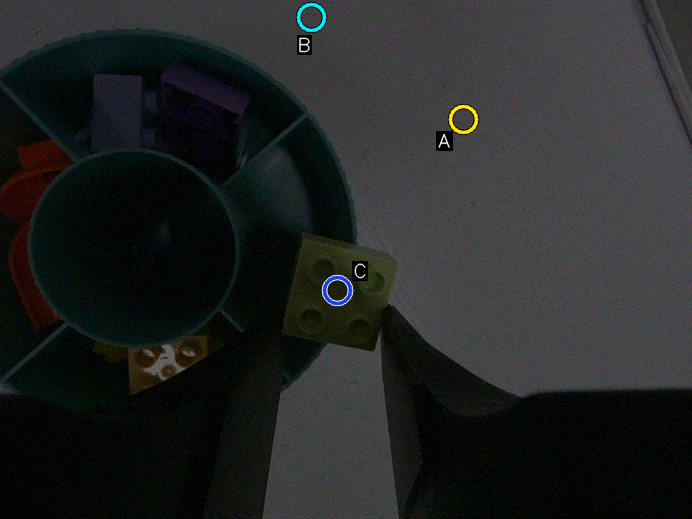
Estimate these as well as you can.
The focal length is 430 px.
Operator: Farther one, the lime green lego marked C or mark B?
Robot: mark B
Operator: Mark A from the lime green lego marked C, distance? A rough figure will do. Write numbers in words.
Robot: seven inches
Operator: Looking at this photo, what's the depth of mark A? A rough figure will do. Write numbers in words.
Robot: eleven inches
